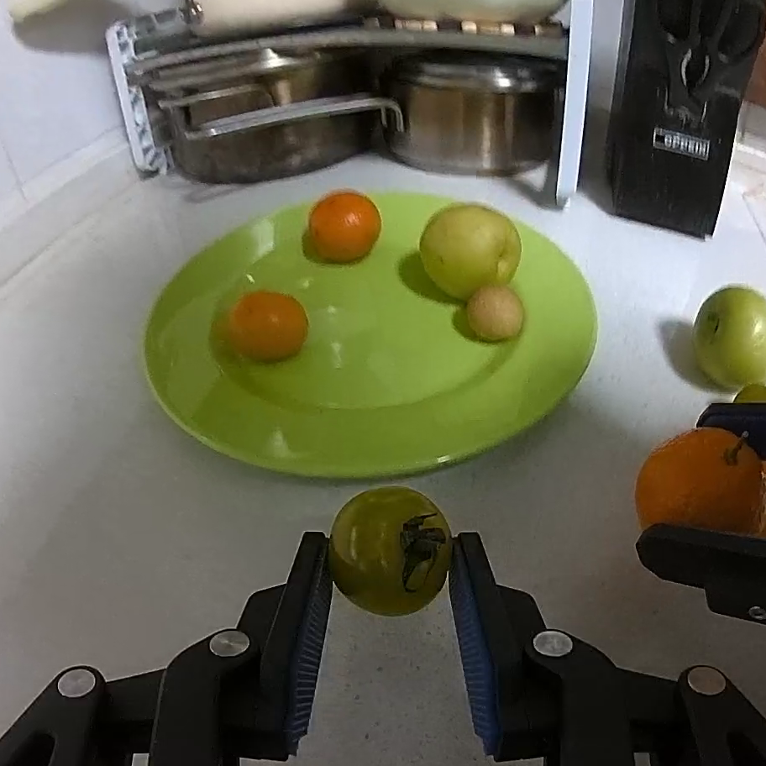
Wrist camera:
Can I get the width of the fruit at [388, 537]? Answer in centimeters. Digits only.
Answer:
2.7
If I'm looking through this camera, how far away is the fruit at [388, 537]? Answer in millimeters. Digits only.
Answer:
106
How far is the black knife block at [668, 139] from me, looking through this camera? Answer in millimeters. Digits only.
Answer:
281
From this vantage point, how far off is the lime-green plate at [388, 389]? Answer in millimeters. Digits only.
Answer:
218
